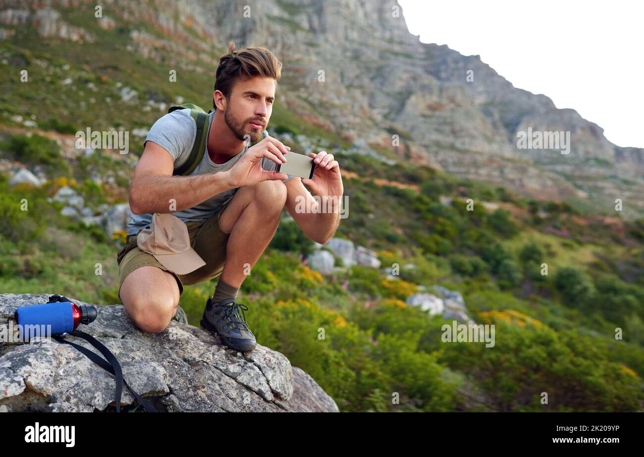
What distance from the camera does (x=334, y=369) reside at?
3568mm

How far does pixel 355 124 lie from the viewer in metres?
48.6

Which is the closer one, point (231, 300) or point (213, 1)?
point (231, 300)

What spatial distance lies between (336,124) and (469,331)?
42.8 m

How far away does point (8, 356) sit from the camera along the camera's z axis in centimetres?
168

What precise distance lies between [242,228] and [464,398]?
10.7ft

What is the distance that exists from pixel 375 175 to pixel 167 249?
80.8 feet

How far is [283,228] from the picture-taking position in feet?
30.0

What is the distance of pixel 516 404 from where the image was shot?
4.67 metres

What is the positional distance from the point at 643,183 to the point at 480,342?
2884 inches

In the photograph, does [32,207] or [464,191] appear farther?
[464,191]

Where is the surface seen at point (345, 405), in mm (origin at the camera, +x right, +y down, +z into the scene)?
(188, 1440, 3383)

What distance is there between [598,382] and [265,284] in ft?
13.6

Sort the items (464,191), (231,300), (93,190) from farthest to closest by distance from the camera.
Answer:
(464,191), (93,190), (231,300)

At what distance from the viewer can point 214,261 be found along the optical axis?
2.65 metres

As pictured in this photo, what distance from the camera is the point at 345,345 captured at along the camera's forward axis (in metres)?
4.16

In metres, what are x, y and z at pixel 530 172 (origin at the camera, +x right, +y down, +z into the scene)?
(28.17, -7.60, 56.09)

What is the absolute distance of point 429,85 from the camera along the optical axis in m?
72.4

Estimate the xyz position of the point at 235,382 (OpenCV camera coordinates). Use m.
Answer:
(-0.46, 0.81, 2.19)

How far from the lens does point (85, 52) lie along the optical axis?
1078 inches

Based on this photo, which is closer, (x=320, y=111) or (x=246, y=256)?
(x=246, y=256)

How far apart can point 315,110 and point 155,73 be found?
2208 centimetres

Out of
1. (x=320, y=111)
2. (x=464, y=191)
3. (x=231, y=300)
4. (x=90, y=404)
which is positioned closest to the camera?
(x=90, y=404)
